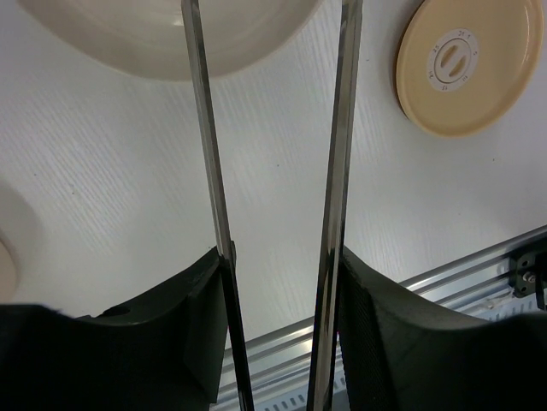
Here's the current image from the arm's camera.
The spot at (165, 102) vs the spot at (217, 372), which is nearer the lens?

the spot at (217, 372)

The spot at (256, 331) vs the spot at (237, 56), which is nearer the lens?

the spot at (237, 56)

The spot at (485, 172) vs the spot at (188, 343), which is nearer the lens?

the spot at (188, 343)

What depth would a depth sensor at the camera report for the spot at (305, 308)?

~13.6 inches

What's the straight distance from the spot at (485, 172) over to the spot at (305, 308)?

~8.6 inches

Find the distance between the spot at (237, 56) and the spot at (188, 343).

~7.0 inches

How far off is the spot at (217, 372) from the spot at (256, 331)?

~9.6 inches

